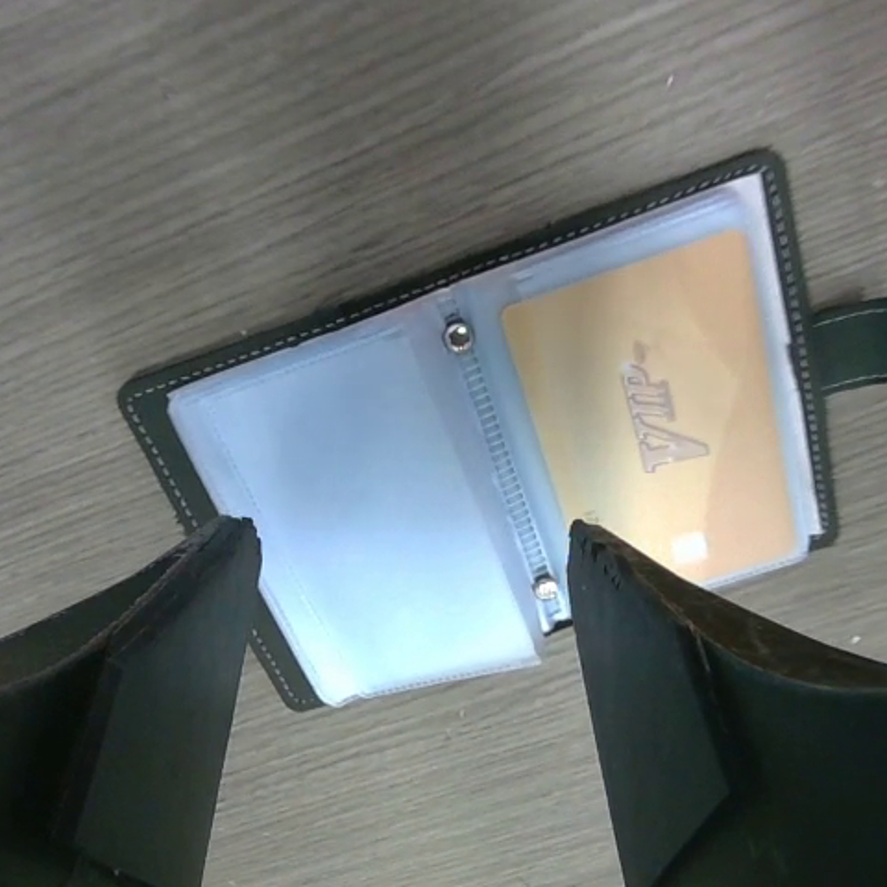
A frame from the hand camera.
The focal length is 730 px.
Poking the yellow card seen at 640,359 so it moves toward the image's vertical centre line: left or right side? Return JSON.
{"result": "right"}
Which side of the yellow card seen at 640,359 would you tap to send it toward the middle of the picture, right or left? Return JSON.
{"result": "right"}
